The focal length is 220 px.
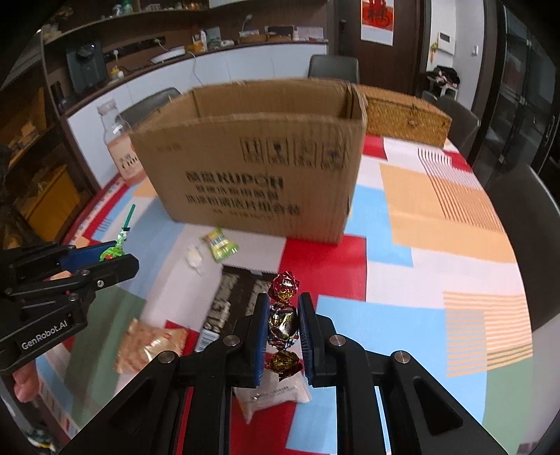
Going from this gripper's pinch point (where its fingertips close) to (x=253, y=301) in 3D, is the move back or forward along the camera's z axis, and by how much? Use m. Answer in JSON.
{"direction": "forward", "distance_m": 0.063}

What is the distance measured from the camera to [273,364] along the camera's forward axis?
9.7 cm

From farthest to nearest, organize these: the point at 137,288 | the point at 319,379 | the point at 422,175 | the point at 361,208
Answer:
the point at 422,175, the point at 361,208, the point at 137,288, the point at 319,379

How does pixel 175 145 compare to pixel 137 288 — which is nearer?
pixel 175 145

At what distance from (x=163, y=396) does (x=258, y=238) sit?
21.9 cm

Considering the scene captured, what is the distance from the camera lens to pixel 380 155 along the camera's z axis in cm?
37.0

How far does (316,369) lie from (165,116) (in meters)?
0.295

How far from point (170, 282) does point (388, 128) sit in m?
0.518

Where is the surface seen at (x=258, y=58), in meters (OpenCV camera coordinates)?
(-0.215, -1.582, 1.371)

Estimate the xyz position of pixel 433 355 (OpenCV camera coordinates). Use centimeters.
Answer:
(15.1, 11.6, 15.7)

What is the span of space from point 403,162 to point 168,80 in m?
1.378

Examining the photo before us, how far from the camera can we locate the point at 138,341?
14.7 cm

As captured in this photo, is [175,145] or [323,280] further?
[323,280]

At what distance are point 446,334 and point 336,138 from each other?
0.223 meters

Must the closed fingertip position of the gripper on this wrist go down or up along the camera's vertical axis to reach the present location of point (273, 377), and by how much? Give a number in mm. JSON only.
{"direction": "down", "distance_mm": 67}

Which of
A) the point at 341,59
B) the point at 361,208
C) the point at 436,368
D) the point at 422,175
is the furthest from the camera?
the point at 341,59

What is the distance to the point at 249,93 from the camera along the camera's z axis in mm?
240

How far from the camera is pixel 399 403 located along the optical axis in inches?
1.76

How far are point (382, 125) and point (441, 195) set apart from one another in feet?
0.715

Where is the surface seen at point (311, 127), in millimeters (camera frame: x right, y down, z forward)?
(19, -78, 134)

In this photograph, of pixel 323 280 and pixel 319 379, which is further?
pixel 323 280

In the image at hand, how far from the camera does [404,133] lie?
0.408 m

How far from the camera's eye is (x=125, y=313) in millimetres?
198

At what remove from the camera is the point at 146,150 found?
17.7cm

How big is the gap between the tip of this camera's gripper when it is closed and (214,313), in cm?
9.3

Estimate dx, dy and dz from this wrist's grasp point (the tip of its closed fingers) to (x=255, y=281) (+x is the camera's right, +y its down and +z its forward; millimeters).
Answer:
(-28, 3, 77)

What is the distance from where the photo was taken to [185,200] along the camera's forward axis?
0.235 metres
